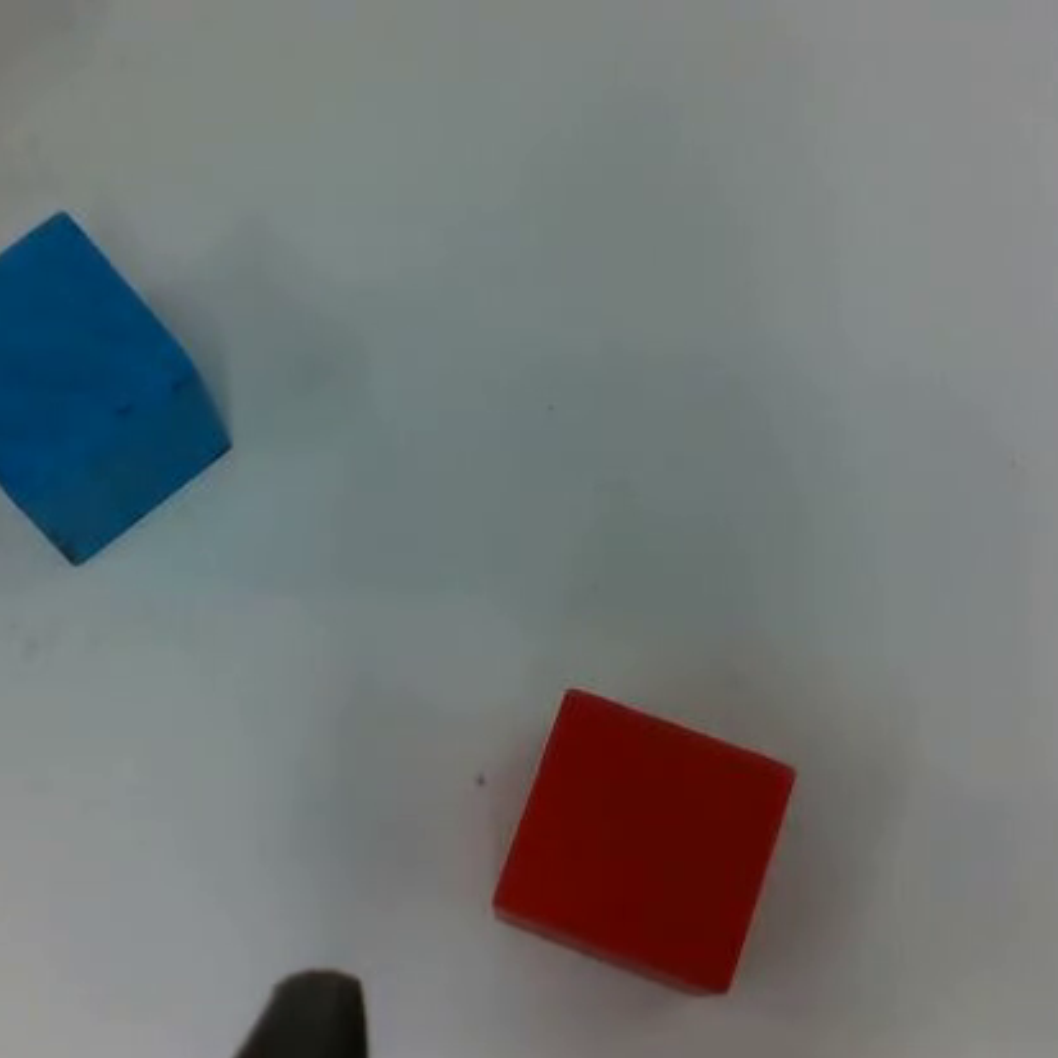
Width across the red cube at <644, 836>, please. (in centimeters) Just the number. 4.9
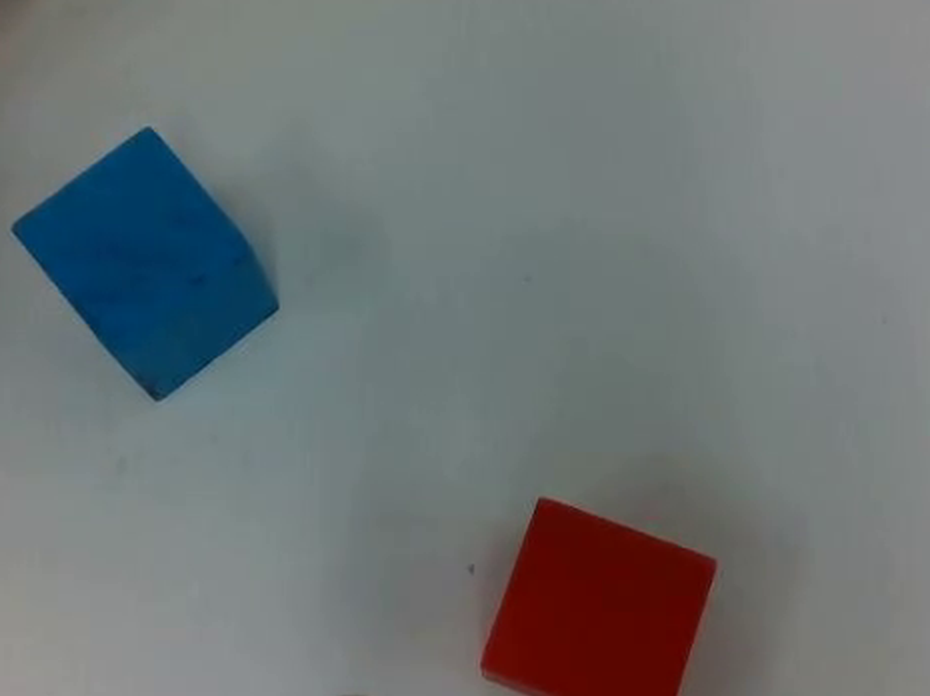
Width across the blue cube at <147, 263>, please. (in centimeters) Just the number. 6.6
